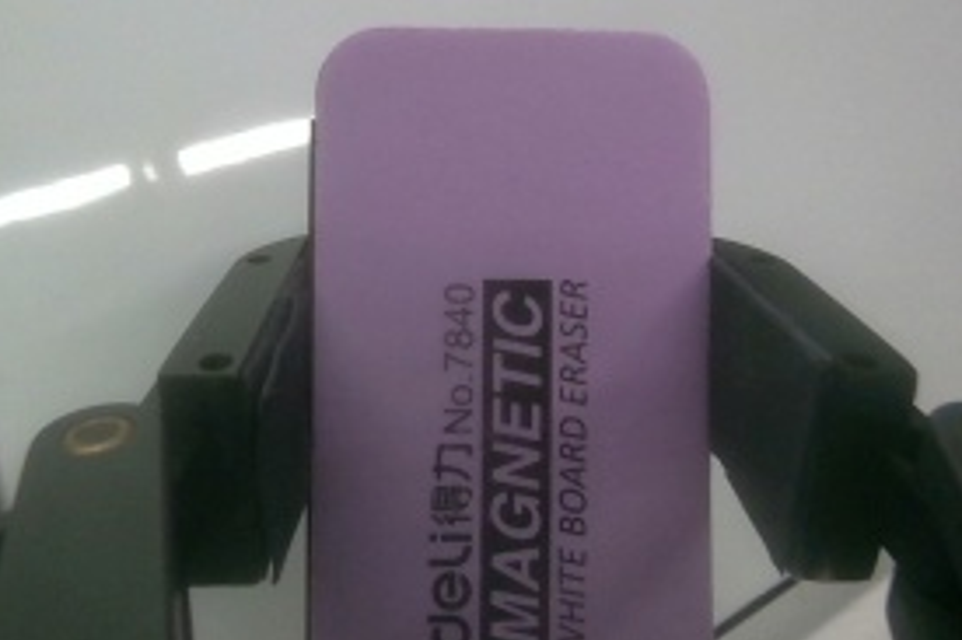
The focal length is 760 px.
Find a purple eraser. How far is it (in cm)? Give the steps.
Location: (508, 169)
Edge pixels: (316, 349), (704, 349)
Span in pixels = 704 - 316 = 388 px
Physical span ~ 4.4 cm
Depth = focal length * physical span / span in pixels = 760 * 4.4 / 388 = 8.6 cm
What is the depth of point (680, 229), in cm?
8.7
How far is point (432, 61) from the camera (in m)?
0.09
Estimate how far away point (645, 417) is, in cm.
8.5
